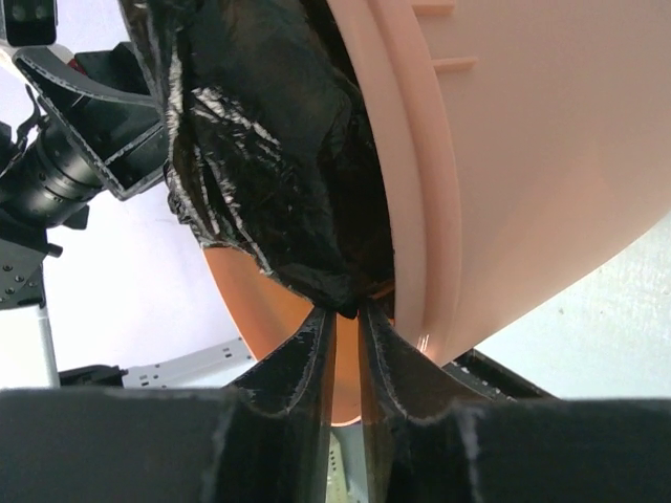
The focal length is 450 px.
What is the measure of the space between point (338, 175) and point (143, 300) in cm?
82.0

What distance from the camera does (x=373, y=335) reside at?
10.6 centimetres

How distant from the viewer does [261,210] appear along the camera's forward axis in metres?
0.130

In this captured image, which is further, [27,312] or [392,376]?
[27,312]

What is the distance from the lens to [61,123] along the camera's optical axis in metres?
0.279

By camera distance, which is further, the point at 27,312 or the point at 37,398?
the point at 27,312

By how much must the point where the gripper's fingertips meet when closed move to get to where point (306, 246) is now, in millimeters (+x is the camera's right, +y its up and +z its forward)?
(-12, 18, -16)

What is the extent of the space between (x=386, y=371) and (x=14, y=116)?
0.813 m

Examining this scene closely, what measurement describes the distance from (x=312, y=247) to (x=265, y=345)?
168 millimetres

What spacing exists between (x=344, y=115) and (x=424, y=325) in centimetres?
6.8

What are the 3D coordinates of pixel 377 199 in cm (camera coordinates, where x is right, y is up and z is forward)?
(1.3, 1.6, 13.8)

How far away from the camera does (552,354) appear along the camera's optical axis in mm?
392

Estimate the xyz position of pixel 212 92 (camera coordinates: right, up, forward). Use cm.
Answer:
(-3.3, 4.3, 12.3)

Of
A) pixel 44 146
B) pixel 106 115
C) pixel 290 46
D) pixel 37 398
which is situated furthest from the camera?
pixel 44 146

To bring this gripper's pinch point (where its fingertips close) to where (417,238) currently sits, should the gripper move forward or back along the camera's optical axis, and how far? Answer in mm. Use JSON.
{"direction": "back", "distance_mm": 26}

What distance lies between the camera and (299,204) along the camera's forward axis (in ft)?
0.431

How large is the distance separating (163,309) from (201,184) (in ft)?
2.682

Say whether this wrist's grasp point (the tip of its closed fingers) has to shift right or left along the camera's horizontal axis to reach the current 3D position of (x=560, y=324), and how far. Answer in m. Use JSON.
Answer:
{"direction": "right", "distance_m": 0.187}

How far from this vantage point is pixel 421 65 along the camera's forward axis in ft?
0.375

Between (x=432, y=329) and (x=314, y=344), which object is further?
(x=432, y=329)

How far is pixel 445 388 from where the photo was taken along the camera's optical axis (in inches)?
2.99

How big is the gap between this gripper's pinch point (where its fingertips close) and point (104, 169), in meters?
0.214

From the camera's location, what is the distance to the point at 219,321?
37.23 inches

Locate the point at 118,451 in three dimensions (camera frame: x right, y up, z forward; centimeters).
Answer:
(-1.5, -1.4, 3.1)

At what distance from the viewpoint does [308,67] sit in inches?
4.95

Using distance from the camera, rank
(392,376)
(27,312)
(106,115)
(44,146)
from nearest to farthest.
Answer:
(392,376) < (106,115) < (44,146) < (27,312)

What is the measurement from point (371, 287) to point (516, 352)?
0.342 metres
